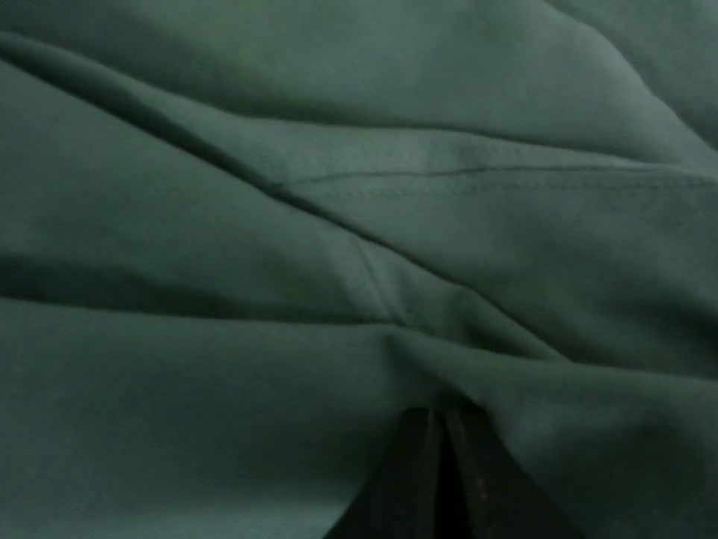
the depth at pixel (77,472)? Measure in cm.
11.2 centimetres
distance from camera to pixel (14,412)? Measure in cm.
11.4 centimetres
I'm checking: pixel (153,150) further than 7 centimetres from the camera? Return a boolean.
True
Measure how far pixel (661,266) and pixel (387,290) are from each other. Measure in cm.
5.4 centimetres
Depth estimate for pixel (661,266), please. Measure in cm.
12.9 centimetres
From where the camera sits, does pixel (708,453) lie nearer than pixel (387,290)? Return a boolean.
True
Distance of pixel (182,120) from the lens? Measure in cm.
13.6 centimetres
